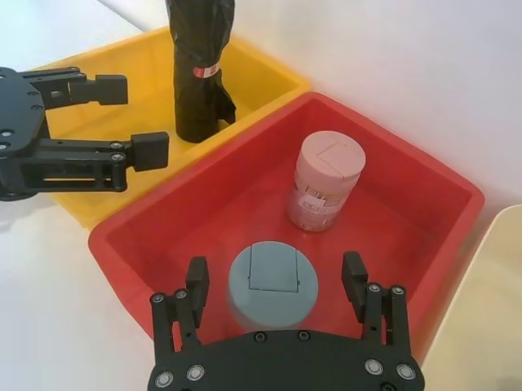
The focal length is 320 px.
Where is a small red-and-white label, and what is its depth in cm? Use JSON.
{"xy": [201, 71], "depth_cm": 27.3}
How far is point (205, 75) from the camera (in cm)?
27.8
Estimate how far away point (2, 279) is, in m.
0.242
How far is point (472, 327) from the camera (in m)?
0.256
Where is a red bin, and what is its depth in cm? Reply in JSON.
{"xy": [391, 155], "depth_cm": 28.5}
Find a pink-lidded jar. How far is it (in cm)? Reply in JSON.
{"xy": [325, 182], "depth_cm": 23.4}
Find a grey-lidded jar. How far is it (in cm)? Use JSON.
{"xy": [269, 281], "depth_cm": 17.2}
